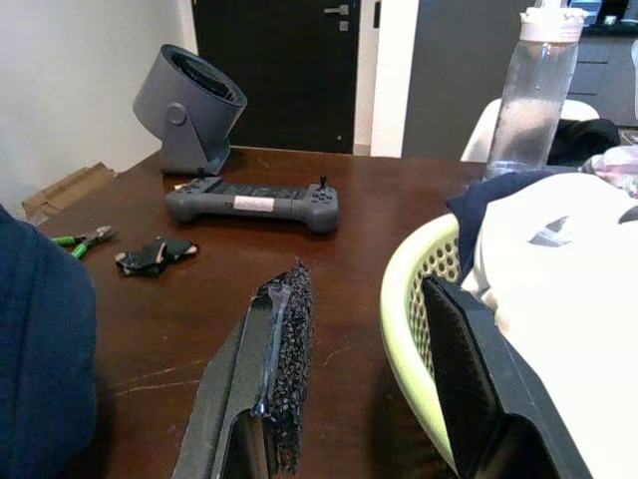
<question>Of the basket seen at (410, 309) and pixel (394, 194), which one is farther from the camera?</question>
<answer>Looks like pixel (394, 194).</answer>
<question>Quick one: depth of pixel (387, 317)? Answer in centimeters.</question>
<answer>Roughly 21.2 centimeters from the viewpoint.</answer>
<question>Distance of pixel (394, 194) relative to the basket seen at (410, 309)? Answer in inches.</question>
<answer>approx 15.2 inches</answer>
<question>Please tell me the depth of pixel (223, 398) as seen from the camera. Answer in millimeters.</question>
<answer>Maybe 71 millimeters.</answer>
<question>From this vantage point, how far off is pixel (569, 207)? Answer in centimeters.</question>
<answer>About 29.5 centimeters from the camera.</answer>
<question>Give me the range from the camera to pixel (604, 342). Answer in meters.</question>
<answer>0.143 meters or so.</answer>
